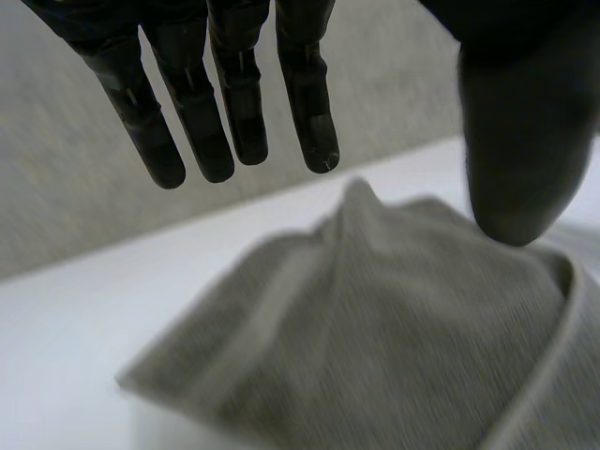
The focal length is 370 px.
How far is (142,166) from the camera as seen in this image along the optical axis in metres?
0.609

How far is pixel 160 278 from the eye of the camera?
51.2 cm

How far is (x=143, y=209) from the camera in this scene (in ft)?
2.071

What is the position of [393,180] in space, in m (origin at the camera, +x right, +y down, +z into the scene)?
(0.174, -0.090, 0.691)

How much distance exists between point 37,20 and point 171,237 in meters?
0.353

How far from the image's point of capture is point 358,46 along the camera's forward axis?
2.344 ft

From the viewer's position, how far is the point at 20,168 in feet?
1.763

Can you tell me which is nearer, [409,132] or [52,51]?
[52,51]

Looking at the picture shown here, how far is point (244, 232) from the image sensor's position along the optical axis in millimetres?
600

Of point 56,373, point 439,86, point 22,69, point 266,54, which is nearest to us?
point 56,373

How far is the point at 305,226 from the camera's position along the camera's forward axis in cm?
58.9

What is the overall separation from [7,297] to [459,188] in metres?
0.701

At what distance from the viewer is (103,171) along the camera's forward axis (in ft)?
1.923

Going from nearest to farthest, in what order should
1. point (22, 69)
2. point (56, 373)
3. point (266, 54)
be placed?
point (56, 373) → point (22, 69) → point (266, 54)

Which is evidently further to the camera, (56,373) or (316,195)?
(316,195)

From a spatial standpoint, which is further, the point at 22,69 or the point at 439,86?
the point at 439,86

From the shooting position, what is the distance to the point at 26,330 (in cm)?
45.0

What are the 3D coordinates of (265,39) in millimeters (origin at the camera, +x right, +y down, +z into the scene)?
(-61, -327, 635)

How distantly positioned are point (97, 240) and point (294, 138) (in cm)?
39.7

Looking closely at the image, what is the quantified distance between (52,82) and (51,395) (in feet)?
1.390

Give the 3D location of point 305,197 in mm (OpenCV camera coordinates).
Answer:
(8, -58, 695)

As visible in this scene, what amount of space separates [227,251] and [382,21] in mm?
548

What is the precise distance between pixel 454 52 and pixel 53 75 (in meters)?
0.779
